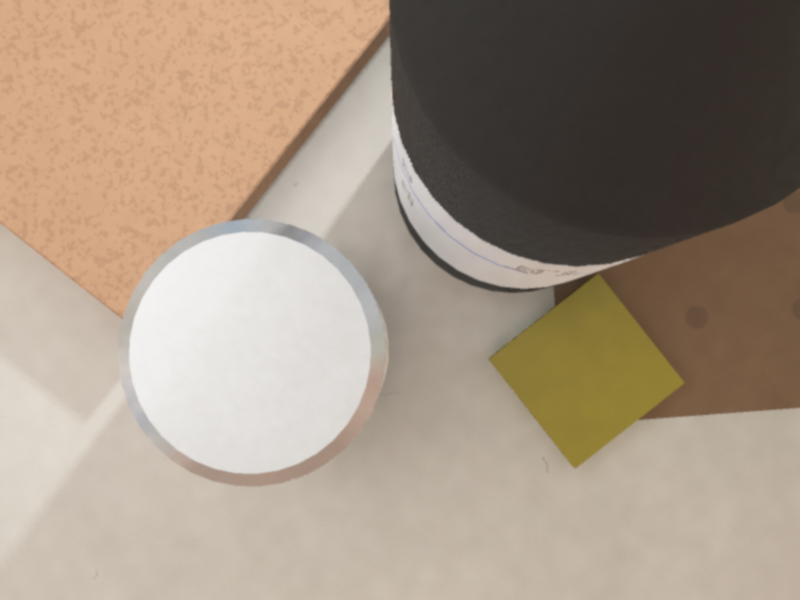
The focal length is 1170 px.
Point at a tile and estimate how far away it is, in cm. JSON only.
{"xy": [586, 370], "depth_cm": 42.3}
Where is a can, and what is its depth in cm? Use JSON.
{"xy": [252, 352], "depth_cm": 32.0}
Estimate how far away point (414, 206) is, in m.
0.337
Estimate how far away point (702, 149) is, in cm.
17.7
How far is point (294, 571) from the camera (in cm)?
42.7
